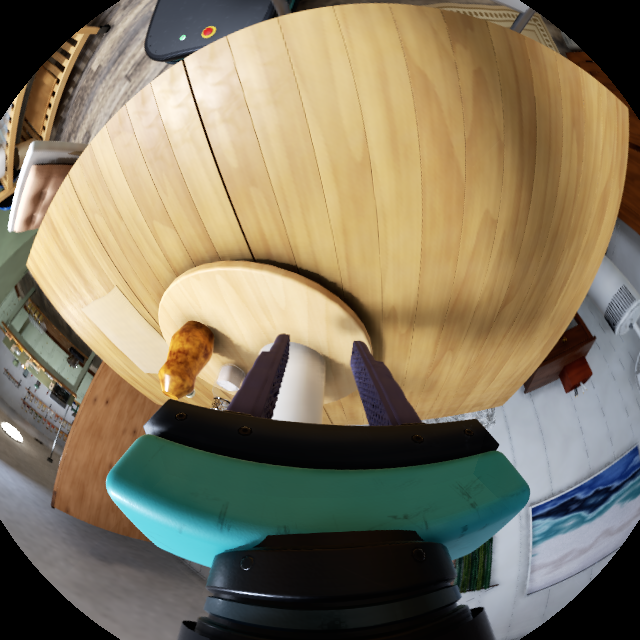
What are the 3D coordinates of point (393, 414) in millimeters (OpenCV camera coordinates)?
(35, 45, 99)

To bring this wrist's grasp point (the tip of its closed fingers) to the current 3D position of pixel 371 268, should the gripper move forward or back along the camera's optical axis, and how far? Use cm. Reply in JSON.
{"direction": "forward", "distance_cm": 4.3}

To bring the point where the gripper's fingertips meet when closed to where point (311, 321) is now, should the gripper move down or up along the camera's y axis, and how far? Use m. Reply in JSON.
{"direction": "up", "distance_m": 0.025}

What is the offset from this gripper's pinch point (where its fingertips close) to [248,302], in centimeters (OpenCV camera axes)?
(-8.5, -4.8, 5.1)

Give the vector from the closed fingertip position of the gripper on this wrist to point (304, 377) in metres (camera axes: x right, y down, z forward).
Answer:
(-0.020, 0.044, 0.067)

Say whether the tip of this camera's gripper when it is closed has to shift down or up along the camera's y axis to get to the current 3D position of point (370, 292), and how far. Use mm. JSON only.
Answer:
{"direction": "up", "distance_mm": 61}

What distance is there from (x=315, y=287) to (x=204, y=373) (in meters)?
0.317

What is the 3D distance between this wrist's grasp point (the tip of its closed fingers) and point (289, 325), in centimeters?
8.5

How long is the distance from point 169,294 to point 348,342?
250 millimetres

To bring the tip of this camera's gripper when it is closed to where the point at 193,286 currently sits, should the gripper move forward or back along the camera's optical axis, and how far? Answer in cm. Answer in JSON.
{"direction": "forward", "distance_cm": 3.8}

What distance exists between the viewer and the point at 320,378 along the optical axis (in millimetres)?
296

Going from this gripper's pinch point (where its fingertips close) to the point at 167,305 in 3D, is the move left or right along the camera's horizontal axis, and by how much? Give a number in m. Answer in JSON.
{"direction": "left", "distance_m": 0.218}

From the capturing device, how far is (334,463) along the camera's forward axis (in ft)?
0.184

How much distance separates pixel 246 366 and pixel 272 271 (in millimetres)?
203

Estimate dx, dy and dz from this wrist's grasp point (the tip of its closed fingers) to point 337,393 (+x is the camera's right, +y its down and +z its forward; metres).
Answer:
(0.032, 0.109, 0.200)

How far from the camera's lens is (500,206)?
0.549ft

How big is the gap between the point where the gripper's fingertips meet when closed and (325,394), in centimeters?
23.7

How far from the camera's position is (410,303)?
28.1 cm

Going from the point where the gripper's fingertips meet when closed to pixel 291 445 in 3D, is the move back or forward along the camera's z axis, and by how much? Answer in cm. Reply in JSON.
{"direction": "back", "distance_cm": 14.5}

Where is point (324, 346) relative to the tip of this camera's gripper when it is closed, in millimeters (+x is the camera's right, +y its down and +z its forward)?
(5, 9, 98)
